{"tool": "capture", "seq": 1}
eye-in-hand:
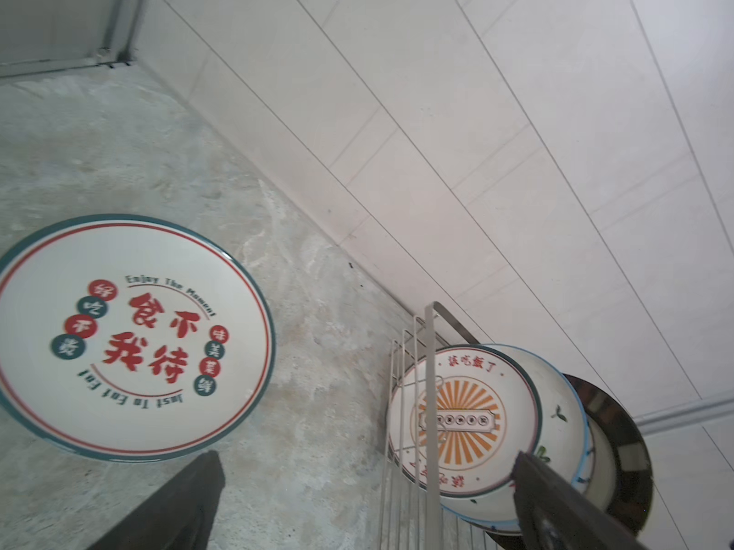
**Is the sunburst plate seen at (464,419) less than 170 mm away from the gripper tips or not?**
no

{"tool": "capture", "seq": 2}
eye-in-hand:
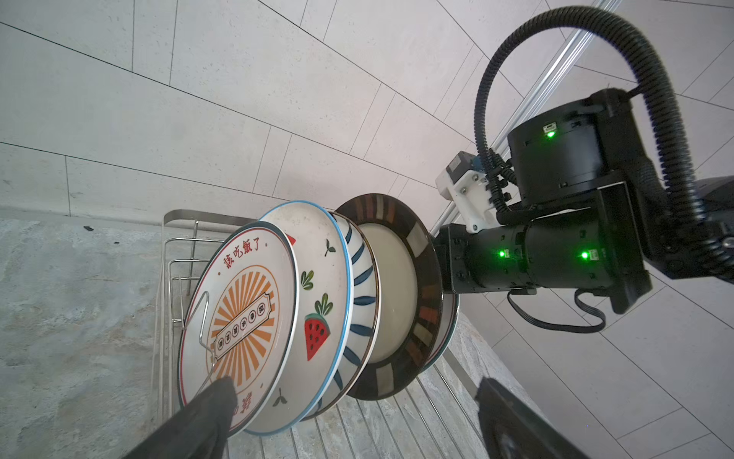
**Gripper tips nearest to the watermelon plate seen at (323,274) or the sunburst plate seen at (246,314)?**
the watermelon plate

